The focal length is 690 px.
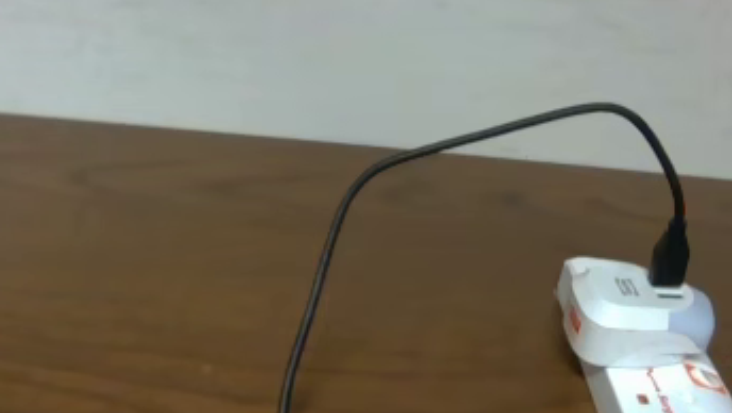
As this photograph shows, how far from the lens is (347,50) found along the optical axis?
0.585 meters

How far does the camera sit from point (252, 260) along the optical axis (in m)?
0.442

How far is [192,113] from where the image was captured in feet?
2.022

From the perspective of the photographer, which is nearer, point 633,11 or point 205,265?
point 205,265

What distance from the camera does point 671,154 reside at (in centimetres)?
61.2

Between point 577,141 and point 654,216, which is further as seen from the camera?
point 577,141

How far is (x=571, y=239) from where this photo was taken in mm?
498

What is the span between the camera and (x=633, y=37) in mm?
568

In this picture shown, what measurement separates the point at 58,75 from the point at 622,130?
0.490 m

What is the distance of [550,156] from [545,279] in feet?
0.663

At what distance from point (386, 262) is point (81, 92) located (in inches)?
13.09

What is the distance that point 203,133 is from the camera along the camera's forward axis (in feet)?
2.039

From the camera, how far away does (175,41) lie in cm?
58.8

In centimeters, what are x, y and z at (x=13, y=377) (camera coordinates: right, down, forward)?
(-17.0, 8.3, 33.4)

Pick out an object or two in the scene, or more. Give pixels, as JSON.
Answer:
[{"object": "cable", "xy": [286, 407]}]

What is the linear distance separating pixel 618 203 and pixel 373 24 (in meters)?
0.246

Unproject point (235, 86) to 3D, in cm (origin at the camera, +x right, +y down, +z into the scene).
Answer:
(-11.1, -10.2, 60.3)

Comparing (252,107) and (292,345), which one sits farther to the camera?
(252,107)
